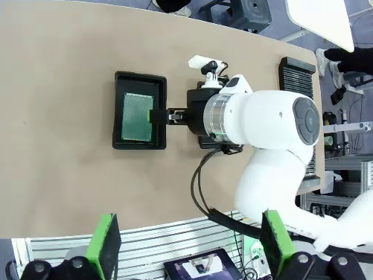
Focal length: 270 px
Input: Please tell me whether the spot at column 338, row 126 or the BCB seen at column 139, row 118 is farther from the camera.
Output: Probably the spot at column 338, row 126.
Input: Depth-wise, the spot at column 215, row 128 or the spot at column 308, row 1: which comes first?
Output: It's the spot at column 215, row 128.
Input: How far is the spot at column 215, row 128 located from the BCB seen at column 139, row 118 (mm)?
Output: About 301 mm apart.
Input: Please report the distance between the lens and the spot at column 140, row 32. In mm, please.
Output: The camera is 687 mm from the spot at column 140, row 32.
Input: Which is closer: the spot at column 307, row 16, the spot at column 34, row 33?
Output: Should be the spot at column 34, row 33.
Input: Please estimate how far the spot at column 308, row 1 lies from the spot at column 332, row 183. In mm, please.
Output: I'd say 1608 mm.
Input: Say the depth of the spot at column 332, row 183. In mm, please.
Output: Its depth is about 2095 mm.
